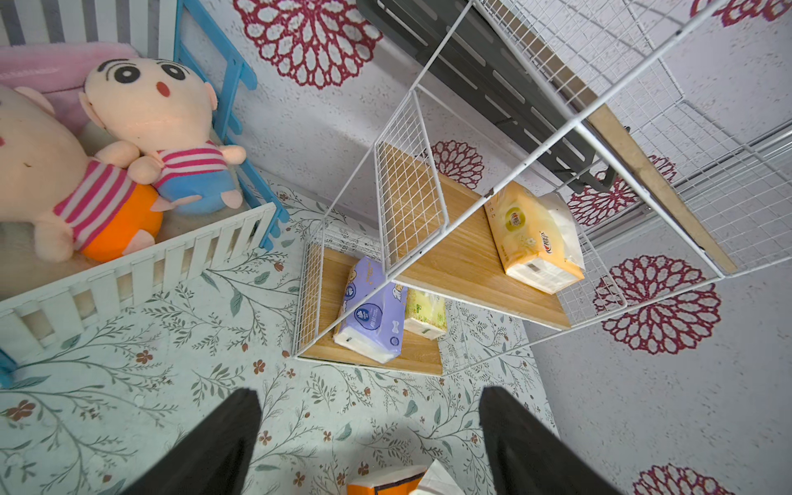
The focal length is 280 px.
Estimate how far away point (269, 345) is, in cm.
39.2
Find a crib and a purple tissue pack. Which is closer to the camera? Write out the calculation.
Crib: pixel (128, 279), depth ≈ 28.6 cm
Purple tissue pack: pixel (369, 332), depth ≈ 41.7 cm
Compare the depths: 28.6 < 41.7
Closer: crib
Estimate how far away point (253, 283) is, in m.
0.43
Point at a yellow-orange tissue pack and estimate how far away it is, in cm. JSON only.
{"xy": [532, 224], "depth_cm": 34.4}
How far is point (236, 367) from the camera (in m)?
0.36
